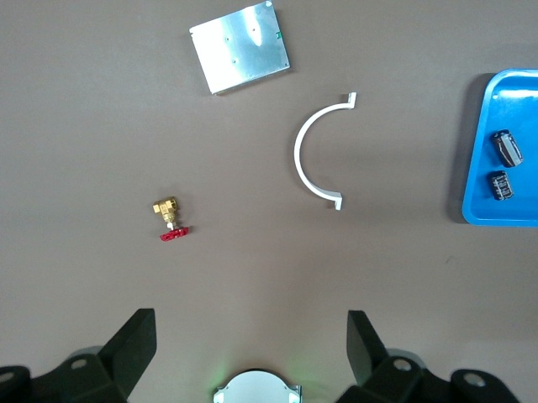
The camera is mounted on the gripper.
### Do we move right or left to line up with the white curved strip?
Right

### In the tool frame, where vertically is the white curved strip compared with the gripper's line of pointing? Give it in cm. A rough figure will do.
Up by 4 centimetres

